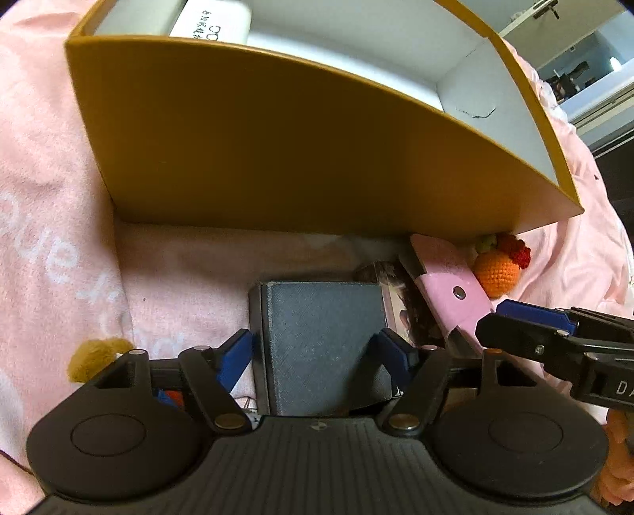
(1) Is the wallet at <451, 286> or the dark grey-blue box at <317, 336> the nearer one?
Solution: The dark grey-blue box.
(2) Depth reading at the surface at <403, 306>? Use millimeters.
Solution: 182 mm.
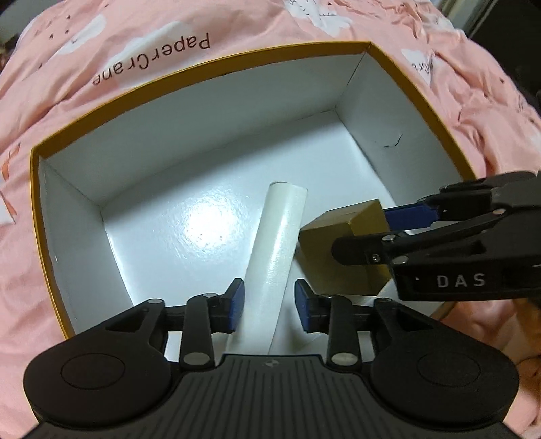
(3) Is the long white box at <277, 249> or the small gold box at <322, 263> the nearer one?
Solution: The long white box.
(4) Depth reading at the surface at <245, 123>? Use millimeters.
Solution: 229 mm.
